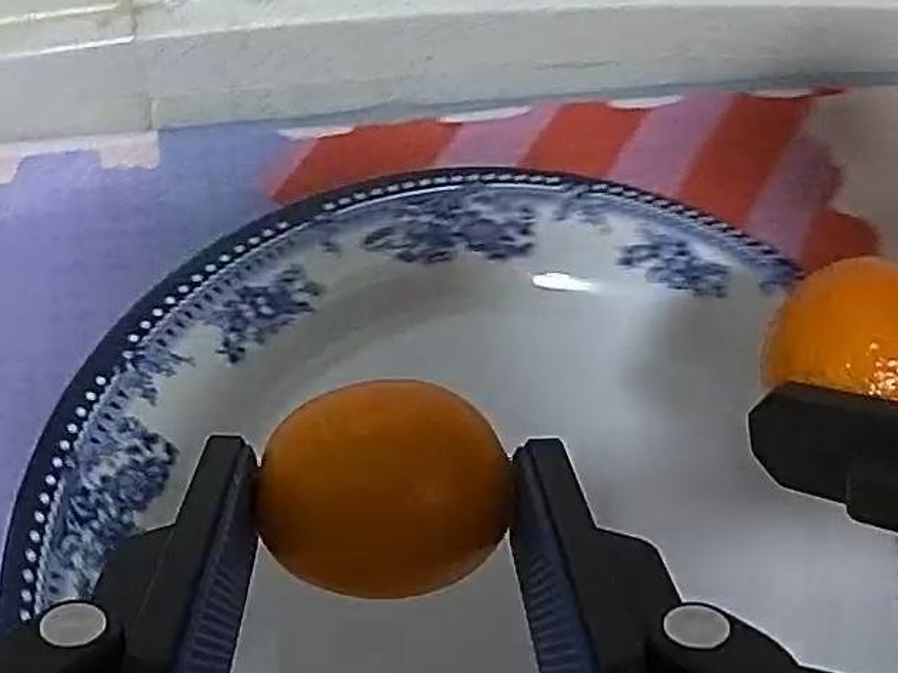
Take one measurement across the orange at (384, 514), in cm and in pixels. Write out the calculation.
Actual size ≈ 3.0 cm
Edge pixels: (384, 380), (384, 597)
Size in the image = 597 − 380 = 217 px
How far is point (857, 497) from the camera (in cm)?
11.5
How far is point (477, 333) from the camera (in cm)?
21.2
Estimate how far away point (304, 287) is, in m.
0.213
